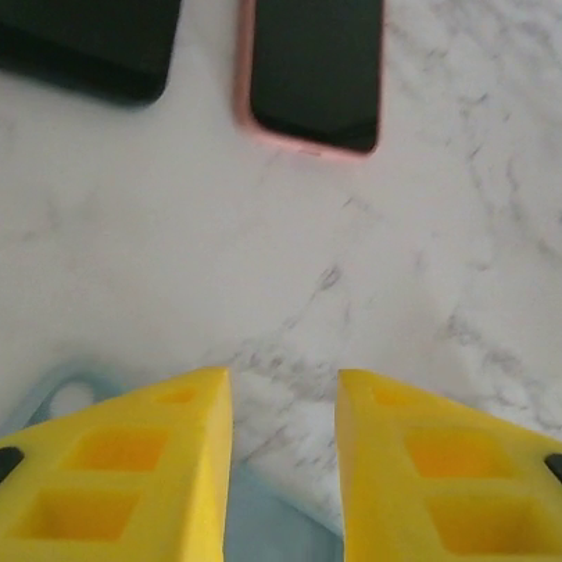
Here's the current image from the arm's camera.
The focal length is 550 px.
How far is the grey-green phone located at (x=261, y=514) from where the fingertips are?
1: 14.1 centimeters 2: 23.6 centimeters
1
